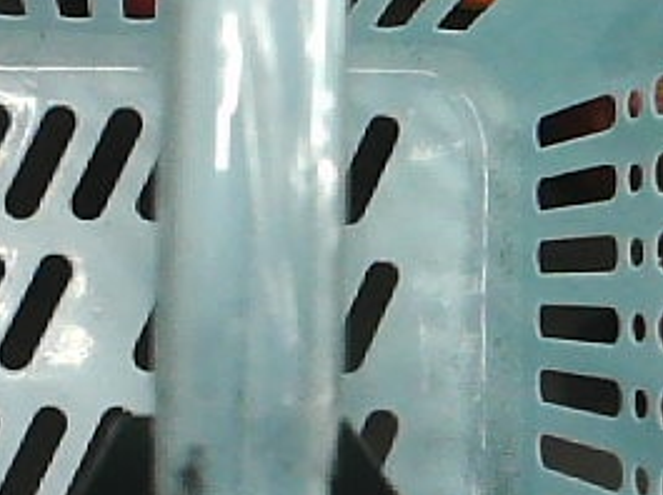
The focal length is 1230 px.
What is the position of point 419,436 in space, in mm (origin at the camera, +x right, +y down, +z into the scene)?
(24, 51, 342)

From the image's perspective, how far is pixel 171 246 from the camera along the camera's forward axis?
9.0 centimetres

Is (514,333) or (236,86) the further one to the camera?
(514,333)

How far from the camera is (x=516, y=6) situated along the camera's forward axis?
0.300 m

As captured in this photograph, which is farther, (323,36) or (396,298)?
(396,298)

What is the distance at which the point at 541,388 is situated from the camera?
13.18 inches

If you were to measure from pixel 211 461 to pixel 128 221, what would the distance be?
252mm

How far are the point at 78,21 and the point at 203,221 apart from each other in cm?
23.7

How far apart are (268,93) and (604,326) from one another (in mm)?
229

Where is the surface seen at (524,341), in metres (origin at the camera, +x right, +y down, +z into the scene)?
(0.051, 0.025, 0.336)

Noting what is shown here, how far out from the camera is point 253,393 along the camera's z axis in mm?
89

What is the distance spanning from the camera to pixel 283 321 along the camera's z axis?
0.090 meters

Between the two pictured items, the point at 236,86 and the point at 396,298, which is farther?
the point at 396,298

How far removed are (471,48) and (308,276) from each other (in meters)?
0.252

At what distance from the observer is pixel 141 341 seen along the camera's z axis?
332 mm

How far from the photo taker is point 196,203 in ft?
0.293

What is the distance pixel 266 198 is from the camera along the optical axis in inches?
3.52

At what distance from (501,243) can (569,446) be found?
5.8 cm

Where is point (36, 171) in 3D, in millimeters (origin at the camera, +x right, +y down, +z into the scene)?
(-80, -21, 330)

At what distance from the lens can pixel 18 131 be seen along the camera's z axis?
1.082 ft

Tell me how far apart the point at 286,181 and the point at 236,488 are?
0.073ft
